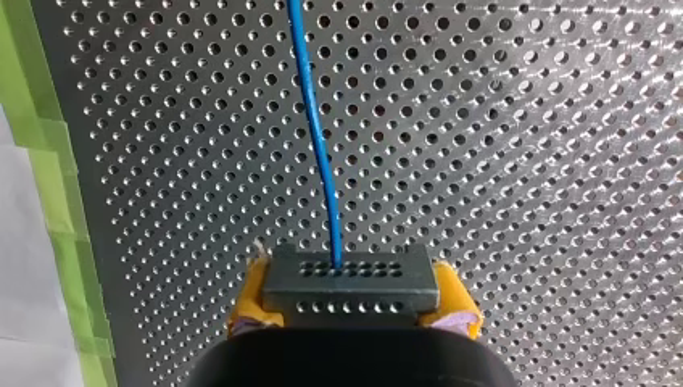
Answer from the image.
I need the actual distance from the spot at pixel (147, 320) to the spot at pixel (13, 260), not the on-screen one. 14.3 centimetres
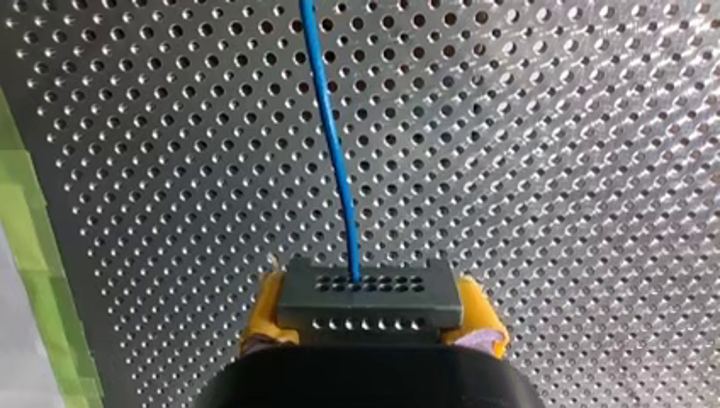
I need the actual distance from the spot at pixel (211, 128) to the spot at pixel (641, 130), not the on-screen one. 30.8 centimetres
